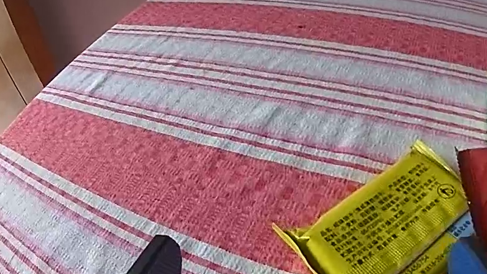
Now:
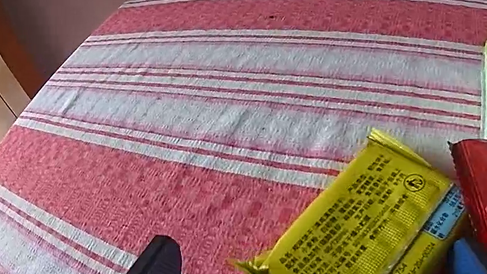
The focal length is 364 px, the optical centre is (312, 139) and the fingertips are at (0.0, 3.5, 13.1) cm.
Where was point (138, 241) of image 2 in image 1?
[171, 214]
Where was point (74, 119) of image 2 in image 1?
[103, 99]
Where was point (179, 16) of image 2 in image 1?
[209, 16]
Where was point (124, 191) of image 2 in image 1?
[156, 168]
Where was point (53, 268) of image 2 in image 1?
[77, 235]
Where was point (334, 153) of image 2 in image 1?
[359, 151]
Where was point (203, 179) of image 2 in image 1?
[237, 163]
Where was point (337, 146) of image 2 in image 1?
[362, 144]
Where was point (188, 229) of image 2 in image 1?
[223, 206]
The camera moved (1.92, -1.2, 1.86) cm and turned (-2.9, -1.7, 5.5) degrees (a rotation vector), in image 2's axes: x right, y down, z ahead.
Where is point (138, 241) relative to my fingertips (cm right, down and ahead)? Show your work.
Match in image 1: (171, 214)
Lens distortion: too large to triangulate
Depth ≈ 14.3 cm
Right of the camera ≈ -7.6 cm
Down from the camera ≈ 4.5 cm
Offset = (right, down, depth) - fingertips = (-7.6, 4.5, 14.3) - (0.0, 3.5, 13.1) = (-7.6, 1.0, 1.2) cm
Would closing now pinch that exact spot? no
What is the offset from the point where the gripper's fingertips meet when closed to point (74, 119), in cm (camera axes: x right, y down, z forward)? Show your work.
Match in image 1: (103, 99)
Lens distortion: too large to triangulate
Depth ≈ 21.1 cm
Right of the camera ≈ -16.3 cm
Down from the camera ≈ -1.3 cm
Offset = (right, down, depth) - fingertips = (-16.3, -1.3, 21.1) - (0.0, 3.5, 13.1) = (-16.3, -4.8, 8.0) cm
Would closing now pinch that exact spot? no
